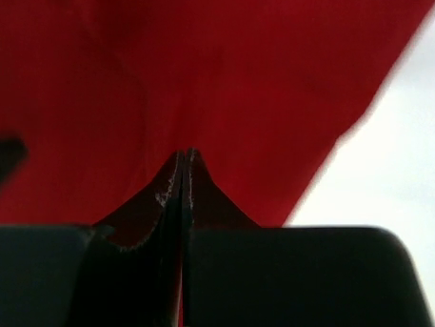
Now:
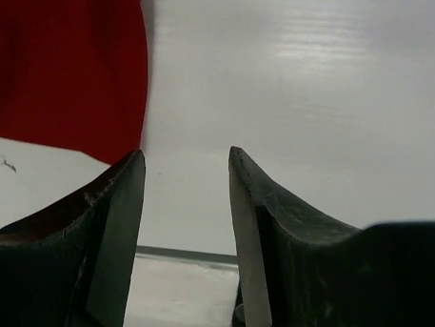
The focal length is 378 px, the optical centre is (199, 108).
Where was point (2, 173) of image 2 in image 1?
out of view
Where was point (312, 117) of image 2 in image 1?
out of view
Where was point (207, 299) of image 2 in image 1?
out of view
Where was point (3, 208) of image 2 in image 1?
out of view
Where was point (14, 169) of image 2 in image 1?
out of view
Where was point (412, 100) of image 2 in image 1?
out of view
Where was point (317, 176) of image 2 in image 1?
out of view
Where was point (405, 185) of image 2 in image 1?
out of view
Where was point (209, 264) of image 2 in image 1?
out of view
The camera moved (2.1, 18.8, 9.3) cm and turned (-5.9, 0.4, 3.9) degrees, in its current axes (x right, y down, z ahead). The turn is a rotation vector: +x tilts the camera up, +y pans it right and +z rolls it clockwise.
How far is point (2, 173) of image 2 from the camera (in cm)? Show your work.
In image 1: out of view, so can't triangulate
Depth by eye ≈ 28.9 cm
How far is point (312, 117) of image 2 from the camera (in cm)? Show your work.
In image 1: out of view, so can't triangulate
Depth by eye ≈ 24.3 cm
